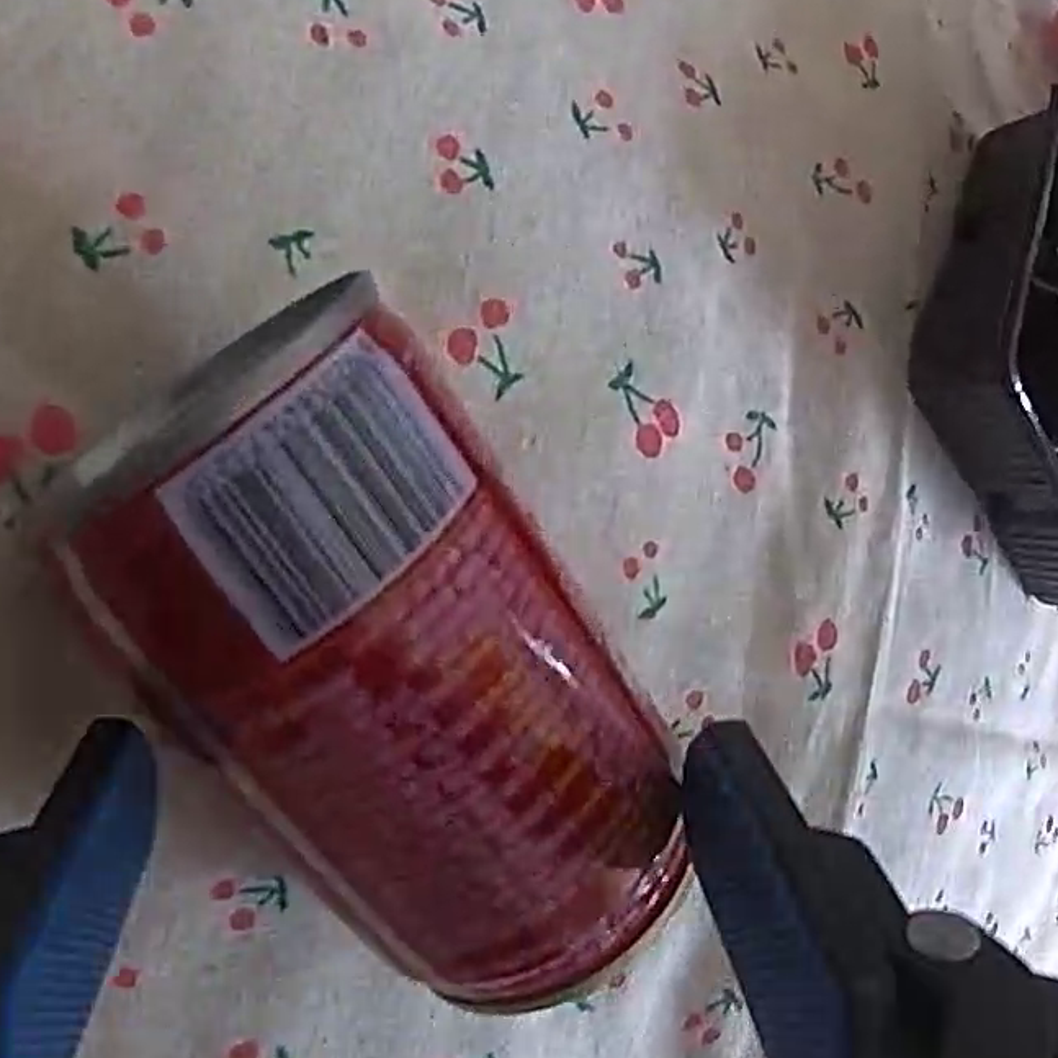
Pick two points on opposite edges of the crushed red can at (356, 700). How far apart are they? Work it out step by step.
Real size ≈ 4.3 cm
Endpoints: (236, 787), (555, 559)
Apparent size = √((555 − 236)² + (787 − 559)²) = 392 px
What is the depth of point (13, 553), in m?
0.124
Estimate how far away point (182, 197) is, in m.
0.139
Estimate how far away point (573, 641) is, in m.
0.110
